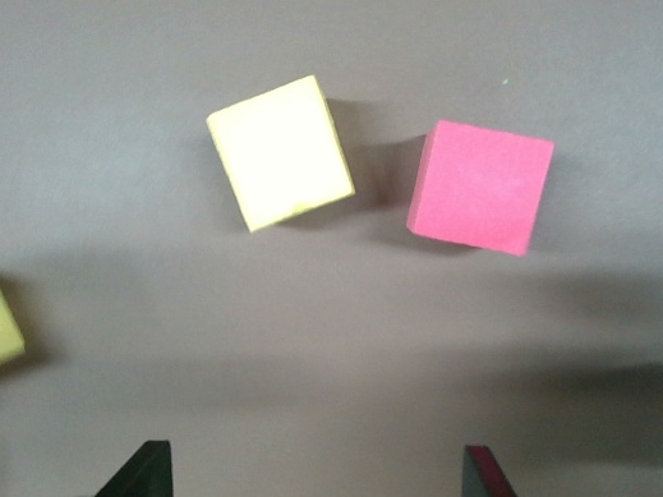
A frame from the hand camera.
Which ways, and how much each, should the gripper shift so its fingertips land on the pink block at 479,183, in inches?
right 3.1 inches, up 4.2 inches, forward 4.0 inches

